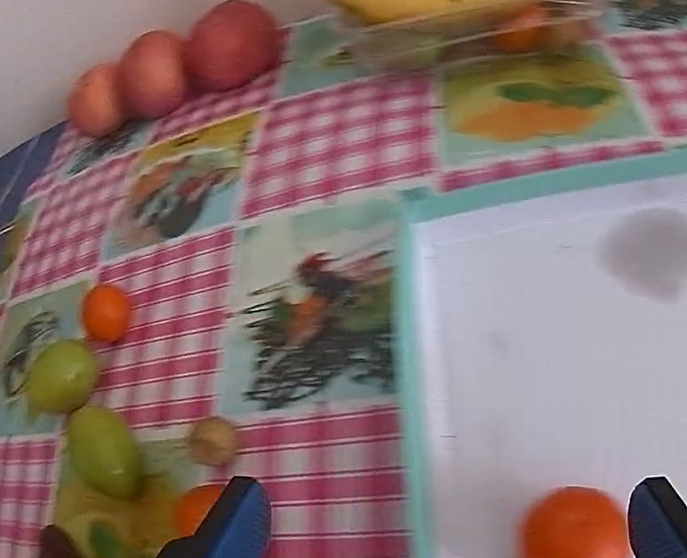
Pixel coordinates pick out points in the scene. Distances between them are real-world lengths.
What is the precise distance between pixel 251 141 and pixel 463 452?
0.259 meters

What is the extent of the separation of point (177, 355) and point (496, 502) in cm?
18.9

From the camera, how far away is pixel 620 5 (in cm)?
33.6

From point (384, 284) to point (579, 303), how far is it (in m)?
0.094

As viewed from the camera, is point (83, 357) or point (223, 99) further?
point (223, 99)

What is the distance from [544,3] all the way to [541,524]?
274 mm

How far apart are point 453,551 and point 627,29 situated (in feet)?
1.146

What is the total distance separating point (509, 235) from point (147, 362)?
0.687 ft

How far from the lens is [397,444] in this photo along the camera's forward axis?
0.217 m

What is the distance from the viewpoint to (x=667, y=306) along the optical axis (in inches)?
7.83

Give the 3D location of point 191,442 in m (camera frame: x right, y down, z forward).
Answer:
(-0.071, 0.071, 0.234)

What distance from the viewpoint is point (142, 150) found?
433 millimetres

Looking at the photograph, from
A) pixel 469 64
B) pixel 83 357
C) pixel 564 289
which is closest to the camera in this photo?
pixel 564 289

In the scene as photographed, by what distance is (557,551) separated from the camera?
0.142m

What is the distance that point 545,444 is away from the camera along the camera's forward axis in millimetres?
190

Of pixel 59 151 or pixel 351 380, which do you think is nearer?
pixel 351 380

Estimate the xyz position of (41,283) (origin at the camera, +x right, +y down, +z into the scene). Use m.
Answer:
(-0.245, -0.003, 0.391)

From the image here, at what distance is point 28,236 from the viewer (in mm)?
440

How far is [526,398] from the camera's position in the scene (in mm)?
203

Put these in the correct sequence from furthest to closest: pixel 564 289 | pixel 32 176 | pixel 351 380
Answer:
pixel 32 176 > pixel 351 380 > pixel 564 289

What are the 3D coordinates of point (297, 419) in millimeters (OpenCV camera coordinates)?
(-22, 63, 242)

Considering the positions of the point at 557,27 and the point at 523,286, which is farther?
the point at 557,27

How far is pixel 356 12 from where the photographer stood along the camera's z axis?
1.021ft
